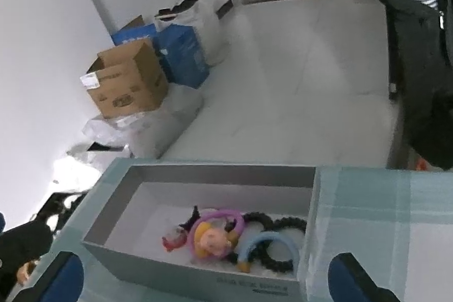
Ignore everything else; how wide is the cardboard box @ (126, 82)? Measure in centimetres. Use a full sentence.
The real width of the cardboard box @ (126, 82) is roughly 29.3 cm.

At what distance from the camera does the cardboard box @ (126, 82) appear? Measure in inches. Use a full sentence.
Looking through the camera, the cardboard box @ (126, 82) is about 42.4 in away.

